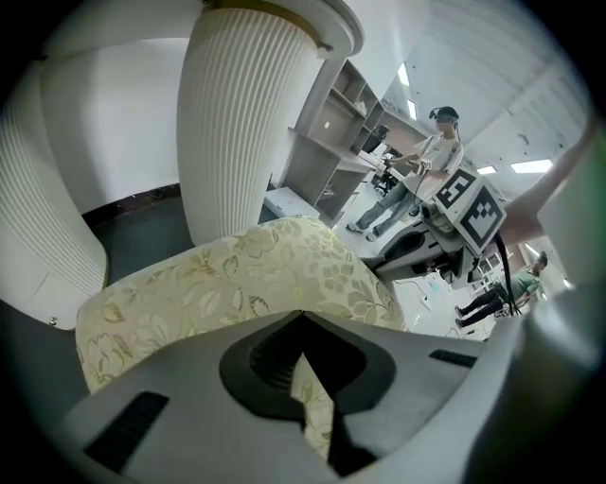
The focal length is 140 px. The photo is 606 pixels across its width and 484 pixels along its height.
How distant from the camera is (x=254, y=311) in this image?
0.11 m

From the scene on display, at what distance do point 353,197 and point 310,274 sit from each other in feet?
5.26

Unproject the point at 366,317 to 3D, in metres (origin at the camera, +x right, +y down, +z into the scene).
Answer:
(0.072, 0.084, 0.140)

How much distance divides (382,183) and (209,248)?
16.122ft

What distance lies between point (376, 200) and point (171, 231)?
3.59 meters

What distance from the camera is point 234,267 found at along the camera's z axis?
123 millimetres

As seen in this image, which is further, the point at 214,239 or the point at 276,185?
the point at 276,185

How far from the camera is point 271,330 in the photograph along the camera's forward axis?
0.08 meters

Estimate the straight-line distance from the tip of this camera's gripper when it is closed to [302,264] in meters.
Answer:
0.05

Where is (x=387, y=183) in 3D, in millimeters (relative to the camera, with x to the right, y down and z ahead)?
(2599, -1774, 3804)

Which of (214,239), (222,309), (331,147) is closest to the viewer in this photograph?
(222,309)

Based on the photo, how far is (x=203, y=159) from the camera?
0.25 meters

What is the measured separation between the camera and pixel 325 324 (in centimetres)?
8.3

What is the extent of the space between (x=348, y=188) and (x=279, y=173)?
0.75m

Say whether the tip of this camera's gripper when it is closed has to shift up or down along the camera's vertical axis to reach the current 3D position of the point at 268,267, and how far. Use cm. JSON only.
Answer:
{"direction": "up", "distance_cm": 2.9}

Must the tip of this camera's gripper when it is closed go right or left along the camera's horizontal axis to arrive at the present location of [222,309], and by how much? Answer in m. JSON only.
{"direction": "left", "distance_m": 0.070}

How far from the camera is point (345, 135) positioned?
1185 mm

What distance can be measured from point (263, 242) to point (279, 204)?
74.6cm

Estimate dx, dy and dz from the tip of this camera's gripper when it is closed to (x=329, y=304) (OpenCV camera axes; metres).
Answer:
(0.020, 0.010, 0.025)

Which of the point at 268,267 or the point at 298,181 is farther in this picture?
the point at 298,181

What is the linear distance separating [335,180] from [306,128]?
2.502ft

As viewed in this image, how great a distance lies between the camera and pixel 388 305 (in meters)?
0.16

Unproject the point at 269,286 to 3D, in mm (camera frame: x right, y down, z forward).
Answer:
(-30, 41, 124)

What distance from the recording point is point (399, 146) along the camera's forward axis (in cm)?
375.2

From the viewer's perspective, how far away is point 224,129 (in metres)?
0.21

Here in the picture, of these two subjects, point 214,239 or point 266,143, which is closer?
point 266,143

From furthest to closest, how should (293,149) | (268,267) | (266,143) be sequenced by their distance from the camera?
1. (293,149)
2. (266,143)
3. (268,267)
